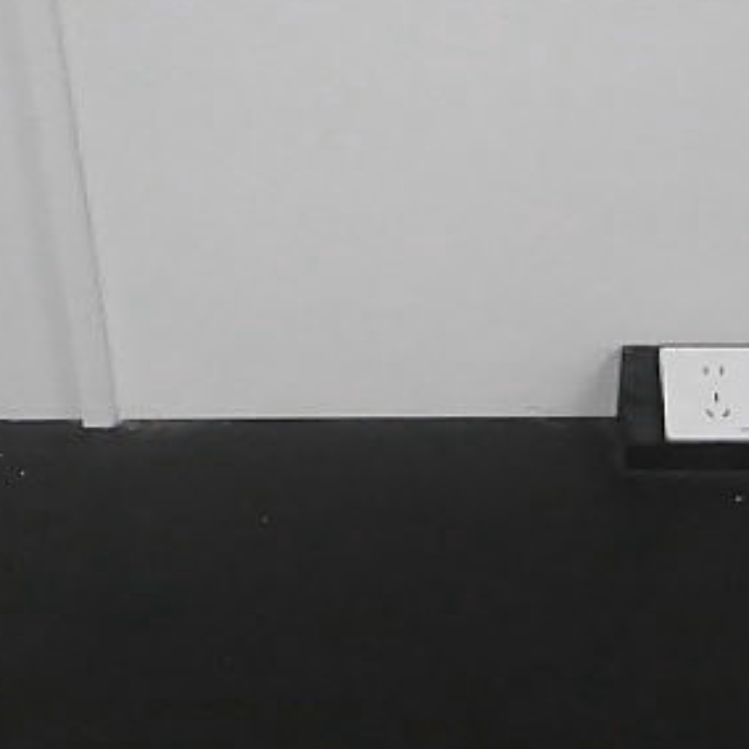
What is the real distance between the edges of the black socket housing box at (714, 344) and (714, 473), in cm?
10.9
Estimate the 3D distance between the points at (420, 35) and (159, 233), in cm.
26.0
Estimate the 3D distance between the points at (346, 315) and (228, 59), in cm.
22.2
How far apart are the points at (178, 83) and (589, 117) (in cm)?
31.1
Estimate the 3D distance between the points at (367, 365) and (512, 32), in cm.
29.8
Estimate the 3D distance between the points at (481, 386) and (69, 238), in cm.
35.0
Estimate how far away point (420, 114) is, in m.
0.998
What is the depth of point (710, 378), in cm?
103.8
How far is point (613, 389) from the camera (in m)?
1.097
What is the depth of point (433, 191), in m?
1.024
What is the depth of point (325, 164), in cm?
100.9
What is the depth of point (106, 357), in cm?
107.0
